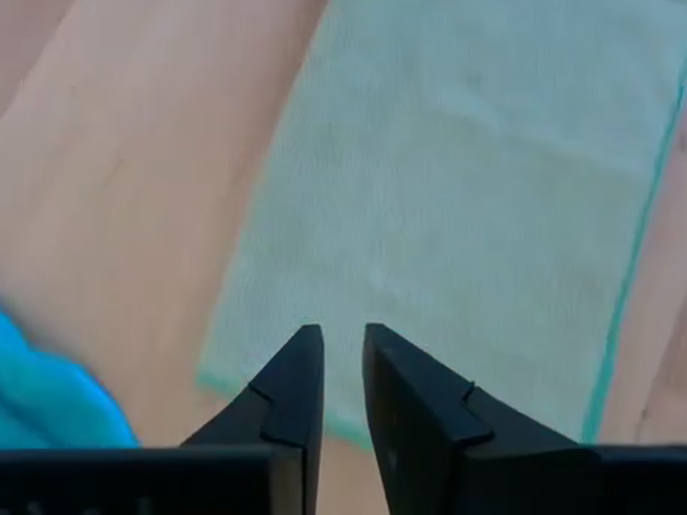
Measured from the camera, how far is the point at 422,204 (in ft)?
0.875

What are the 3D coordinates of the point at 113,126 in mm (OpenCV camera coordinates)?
(-128, -73, 261)

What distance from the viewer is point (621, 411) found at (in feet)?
0.840

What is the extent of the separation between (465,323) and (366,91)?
5.39 inches

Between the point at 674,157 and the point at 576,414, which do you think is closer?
the point at 576,414

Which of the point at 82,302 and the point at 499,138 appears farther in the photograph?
the point at 499,138

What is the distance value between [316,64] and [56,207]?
0.539 feet

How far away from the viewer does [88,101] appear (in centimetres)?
26.3

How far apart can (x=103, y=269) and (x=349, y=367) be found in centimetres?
13.9

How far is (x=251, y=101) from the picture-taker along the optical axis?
10.60 inches

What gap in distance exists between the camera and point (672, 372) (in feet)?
0.858

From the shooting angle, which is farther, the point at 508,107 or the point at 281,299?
the point at 508,107

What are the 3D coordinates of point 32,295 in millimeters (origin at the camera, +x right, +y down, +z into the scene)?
(-165, 20, 243)

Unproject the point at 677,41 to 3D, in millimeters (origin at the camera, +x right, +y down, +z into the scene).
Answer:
(185, -121, 294)

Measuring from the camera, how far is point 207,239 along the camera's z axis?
0.255m

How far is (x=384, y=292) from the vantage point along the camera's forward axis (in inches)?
10.12

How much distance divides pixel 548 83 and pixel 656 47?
6.5 centimetres

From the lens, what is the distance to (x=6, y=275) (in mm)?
243

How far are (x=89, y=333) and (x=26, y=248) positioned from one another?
0.194ft

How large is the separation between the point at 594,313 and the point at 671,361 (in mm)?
44

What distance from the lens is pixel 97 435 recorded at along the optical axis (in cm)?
22.6
